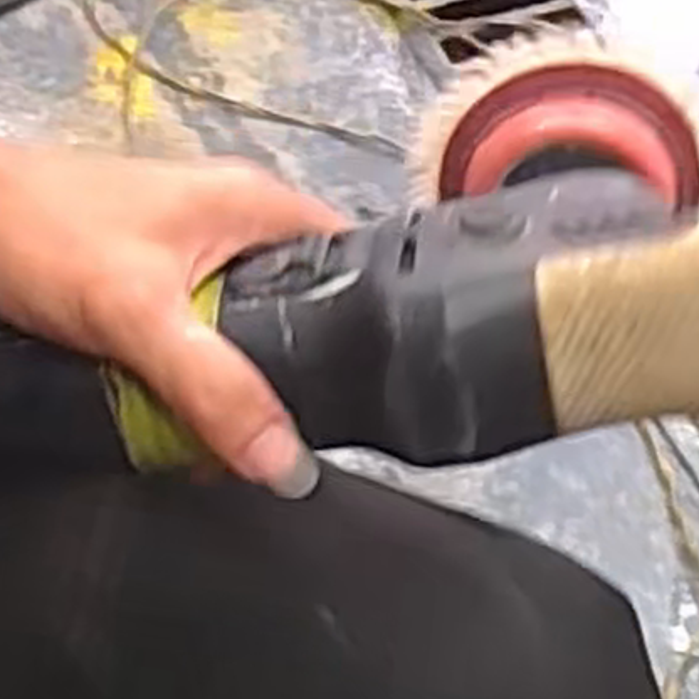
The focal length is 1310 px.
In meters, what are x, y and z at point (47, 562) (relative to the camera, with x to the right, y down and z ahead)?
(-0.113, 0.079, 0.484)

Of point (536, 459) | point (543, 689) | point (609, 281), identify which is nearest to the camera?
point (609, 281)

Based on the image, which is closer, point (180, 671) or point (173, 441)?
point (173, 441)

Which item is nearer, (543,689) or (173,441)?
(173,441)

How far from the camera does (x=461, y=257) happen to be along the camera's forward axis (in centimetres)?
37.4

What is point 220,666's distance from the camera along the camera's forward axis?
478 mm

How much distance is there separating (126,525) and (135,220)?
148 millimetres

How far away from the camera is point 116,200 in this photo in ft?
1.268

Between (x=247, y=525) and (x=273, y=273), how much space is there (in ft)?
0.481

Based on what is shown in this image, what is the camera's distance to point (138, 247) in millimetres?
378

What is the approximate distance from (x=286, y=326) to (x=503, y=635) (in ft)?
0.548

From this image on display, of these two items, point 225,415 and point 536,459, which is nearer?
point 225,415

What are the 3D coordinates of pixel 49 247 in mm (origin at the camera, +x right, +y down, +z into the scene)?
(-85, -29, 372)

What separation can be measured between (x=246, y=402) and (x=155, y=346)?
0.030 m

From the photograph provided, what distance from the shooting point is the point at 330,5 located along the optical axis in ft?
4.211

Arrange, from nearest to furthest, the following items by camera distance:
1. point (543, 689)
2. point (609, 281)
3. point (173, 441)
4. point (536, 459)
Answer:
point (609, 281) < point (173, 441) < point (543, 689) < point (536, 459)

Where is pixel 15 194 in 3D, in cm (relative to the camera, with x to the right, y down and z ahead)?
(-9.8, -4.6, 38.4)

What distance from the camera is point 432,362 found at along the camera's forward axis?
1.205ft

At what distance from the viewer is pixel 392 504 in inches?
20.88

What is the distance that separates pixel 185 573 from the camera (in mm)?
483

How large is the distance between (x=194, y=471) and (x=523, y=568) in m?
0.158

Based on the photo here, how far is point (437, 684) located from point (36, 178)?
0.229 meters

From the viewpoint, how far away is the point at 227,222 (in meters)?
0.396
